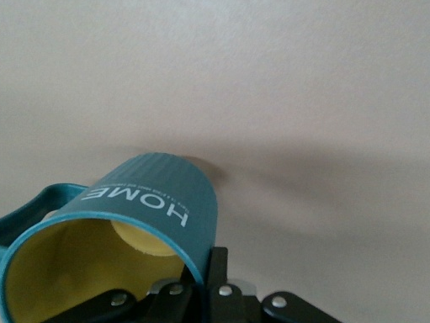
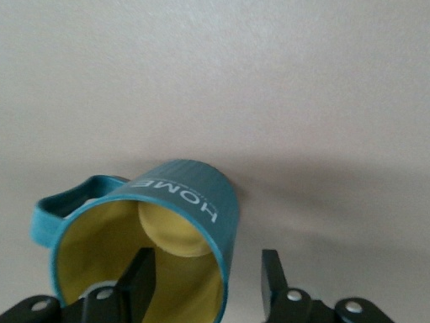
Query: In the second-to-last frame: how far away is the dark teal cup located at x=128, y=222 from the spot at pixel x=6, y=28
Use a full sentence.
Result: The spot at pixel x=6, y=28 and the dark teal cup located at x=128, y=222 are 20.0 centimeters apart.
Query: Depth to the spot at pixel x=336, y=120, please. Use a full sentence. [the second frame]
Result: The scene depth at the spot at pixel x=336, y=120 is 20.8 centimeters.
